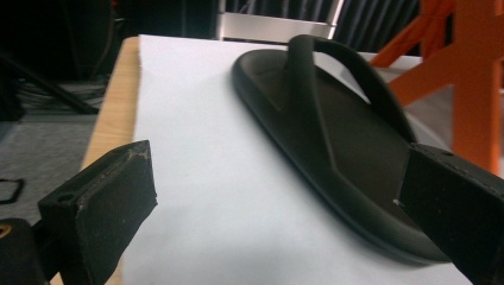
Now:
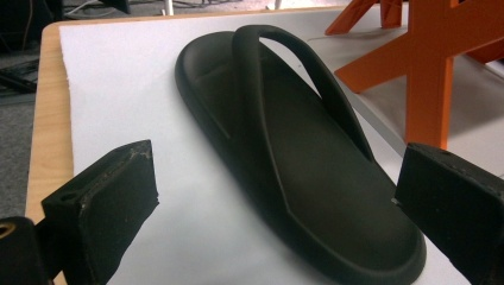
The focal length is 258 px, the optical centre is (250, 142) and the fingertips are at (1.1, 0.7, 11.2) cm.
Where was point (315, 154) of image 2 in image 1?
[362, 139]
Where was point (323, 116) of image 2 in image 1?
[371, 115]
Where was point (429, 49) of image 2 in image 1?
[476, 55]
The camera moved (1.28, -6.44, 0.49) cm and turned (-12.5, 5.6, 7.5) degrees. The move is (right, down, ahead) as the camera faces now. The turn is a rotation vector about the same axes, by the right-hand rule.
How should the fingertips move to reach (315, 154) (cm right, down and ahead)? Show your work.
In image 1: (362, 139)
Lens distortion: small
Corrected for the turn = (362, 139) rotated by (12.5, -5.6, -7.5) degrees = (331, 70)
Parallax in y = 70 - 154 = -84 px
Pixels from centre = 70 - 142 = -72 px
Depth = (focal length * move down - pixels from centre * move ahead) / parallax = (258 * (-6.44) - (-72) * 0.49) / (-84) = (-1661.52 - (-35.28)) / (-84) = -1626.24 / (-84) = 19.4 cm
Right of the camera = (x - centre x) * depth / focal length = (315 - 250) * 19.4 / 258 = 4.9 cm
Down from the camera = (y - centre y) * depth / focal length = (154 - 142) * 19.4 / 258 = 0.9 cm
From the fingertips = (right, down, depth) - fingertips = (4.9, 0.9, 19.4) - (1.1, 0.7, 11.2) = (3.8, 0.2, 8.2) cm
Between the fingers? no
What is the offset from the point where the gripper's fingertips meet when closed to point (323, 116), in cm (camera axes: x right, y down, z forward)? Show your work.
In image 1: (371, 115)
Lens distortion: small
Corrected for the turn = (371, 115) rotated by (12.5, -5.6, -7.5) degrees = (339, 44)
Parallax in y = 44 - 116 = -72 px
Pixels from centre = 44 - 142 = -98 px
Depth = (focal length * move down - pixels from centre * move ahead) / parallax = (258 * (-6.44) - (-98) * 0.49) / (-72) = (-1661.52 - (-48.02)) / (-72) = -1613.5 / (-72) = 22.4 cm
Right of the camera = (x - centre x) * depth / focal length = (323 - 250) * 22.4 / 258 = 6.3 cm
Down from the camera = (y - centre y) * depth / focal length = (116 - 142) * 22.4 / 258 = -2.3 cm
From the fingertips = (right, down, depth) - fingertips = (6.3, -2.3, 22.4) - (1.1, 0.7, 11.2) = (5.2, -3.0, 11.2) cm
Between the fingers? no
